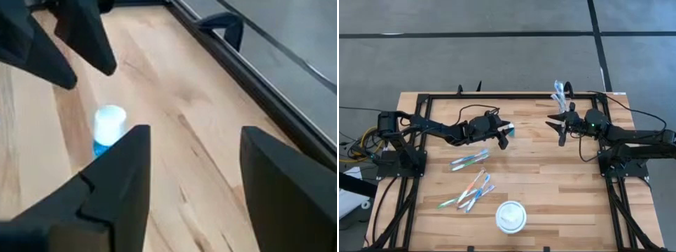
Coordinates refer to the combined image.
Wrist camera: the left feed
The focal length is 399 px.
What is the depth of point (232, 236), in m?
0.31
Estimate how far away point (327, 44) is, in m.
2.71
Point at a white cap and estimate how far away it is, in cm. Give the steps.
Pixel: (109, 128)
Endpoints: (93, 126), (125, 126)
Span in the image = 125 − 93 = 32 px
Real span ≈ 2.2 cm
Distance = focal length × real span / span in the image = 399 × 2.2 / 32 = 27.4 cm
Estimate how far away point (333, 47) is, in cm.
268.4
